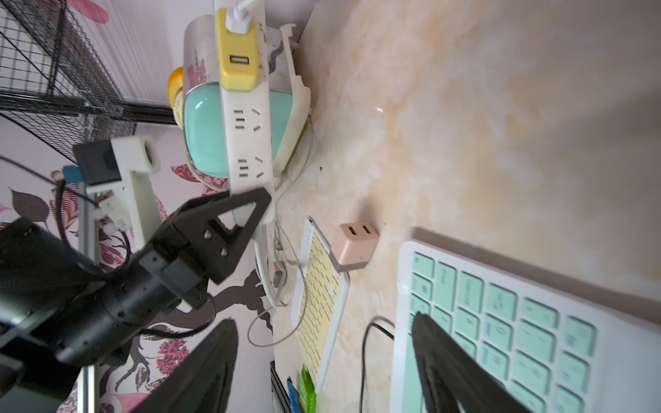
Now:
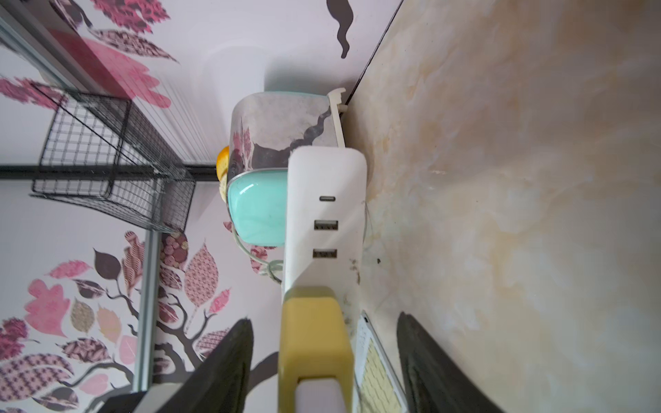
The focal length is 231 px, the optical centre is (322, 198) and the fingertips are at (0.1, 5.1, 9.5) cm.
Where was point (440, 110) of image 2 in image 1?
[364, 30]
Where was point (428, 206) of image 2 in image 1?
[355, 106]
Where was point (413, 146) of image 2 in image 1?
[347, 65]
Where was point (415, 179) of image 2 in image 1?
[347, 89]
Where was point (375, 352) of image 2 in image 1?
[317, 240]
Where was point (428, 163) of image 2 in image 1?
[356, 73]
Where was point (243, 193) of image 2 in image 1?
[200, 108]
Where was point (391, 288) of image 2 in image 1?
[330, 185]
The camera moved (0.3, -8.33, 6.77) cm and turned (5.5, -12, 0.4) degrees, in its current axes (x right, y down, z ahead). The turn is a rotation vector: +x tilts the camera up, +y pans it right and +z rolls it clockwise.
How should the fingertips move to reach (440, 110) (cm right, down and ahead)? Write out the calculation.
Same point in image 1: (364, 30)
Lens distortion: small, but non-square pixels can throw off triangulation
Depth: about 19.3 cm
Right of the camera: about 9.9 cm
Down from the camera: about -6.9 cm
From the fingertips = (right, down, depth) - fingertips = (9.9, -6.9, 19.3) - (0.1, 5.1, 9.5) = (9.8, -12.0, 9.8) cm
Between the fingers? no
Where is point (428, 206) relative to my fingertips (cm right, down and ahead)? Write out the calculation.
Same point in image 1: (355, 106)
Lens distortion: small, but non-square pixels can throw off triangulation
Depth: about 20.6 cm
Right of the camera = (x - centre x) * depth / focal length = (428 - 322) * 20.6 / 231 = 9.5 cm
Down from the camera = (y - centre y) * depth / focal length = (206 - 198) * 20.6 / 231 = 0.7 cm
From the fingertips = (right, down, depth) - fingertips = (9.5, 0.7, 20.6) - (0.1, 5.1, 9.5) = (9.4, -4.4, 11.1) cm
Between the fingers? no
